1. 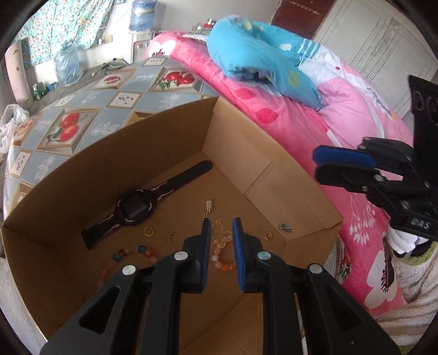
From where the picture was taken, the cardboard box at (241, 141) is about 20.8 centimetres away.
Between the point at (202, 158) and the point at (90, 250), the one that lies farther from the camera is the point at (202, 158).
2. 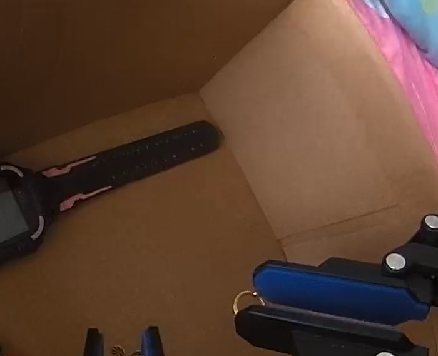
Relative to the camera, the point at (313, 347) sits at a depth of 10.0 centimetres.
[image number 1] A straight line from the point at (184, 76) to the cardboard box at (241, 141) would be 29.6 centimetres long.
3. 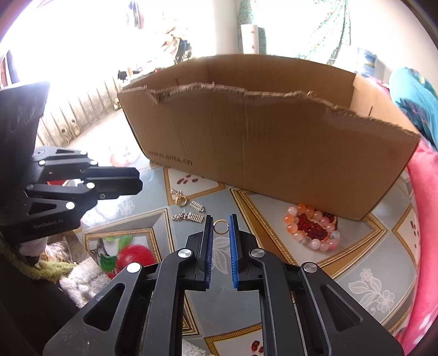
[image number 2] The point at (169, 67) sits 17.6 centimetres from the camera.
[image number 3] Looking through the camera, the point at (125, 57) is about 160.0 centimetres away.
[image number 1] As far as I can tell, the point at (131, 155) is 16.4 centimetres from the camera.
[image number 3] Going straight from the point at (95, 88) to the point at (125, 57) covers 59.8 centimetres.
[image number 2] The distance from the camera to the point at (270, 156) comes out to 21.3 centimetres.
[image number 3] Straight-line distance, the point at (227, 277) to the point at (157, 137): 16.3 centimetres.
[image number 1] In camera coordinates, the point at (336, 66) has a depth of 42.2 centimetres.
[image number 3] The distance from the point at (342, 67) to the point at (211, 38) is 149.3 centimetres.
